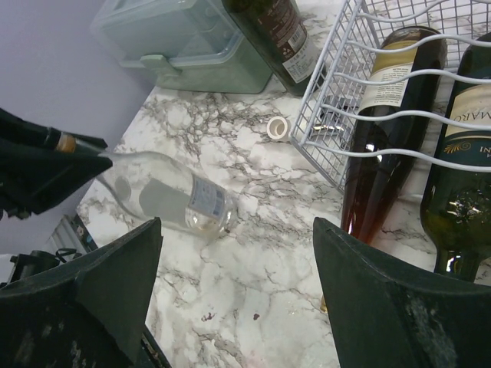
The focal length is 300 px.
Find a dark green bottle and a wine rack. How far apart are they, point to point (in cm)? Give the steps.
Dark green bottle: pixel (270, 23), depth ≈ 38.4 cm
Wine rack: pixel (340, 99), depth ≈ 42.9 cm
Difference in the image plane ≈ 13.4 cm
Depth difference = 42.9 − 38.4 = 4.5 cm
Total distance = √(difference in the image plane² + depth difference²) = √(13.4² + 4.5²) = 14.1 cm
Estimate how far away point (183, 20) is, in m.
0.462
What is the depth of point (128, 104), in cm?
86.0
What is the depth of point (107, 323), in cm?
9.2
